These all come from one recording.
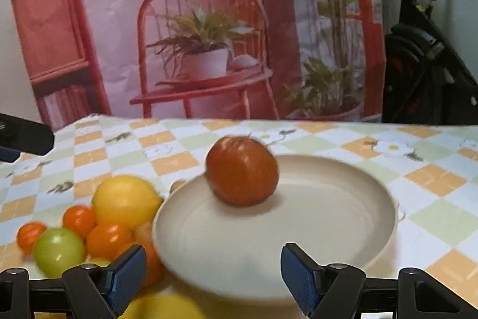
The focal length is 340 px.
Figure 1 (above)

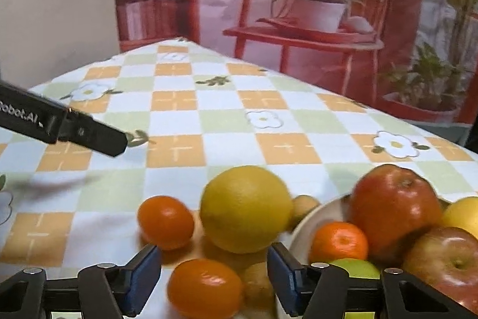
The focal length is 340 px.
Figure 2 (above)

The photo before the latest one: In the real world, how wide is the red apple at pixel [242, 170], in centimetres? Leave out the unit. 6.6
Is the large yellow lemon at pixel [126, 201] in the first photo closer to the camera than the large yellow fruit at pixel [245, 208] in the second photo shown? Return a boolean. false
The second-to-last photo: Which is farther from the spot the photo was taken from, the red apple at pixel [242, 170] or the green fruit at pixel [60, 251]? red apple
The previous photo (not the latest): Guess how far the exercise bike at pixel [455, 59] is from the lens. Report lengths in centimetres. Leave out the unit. 90.7
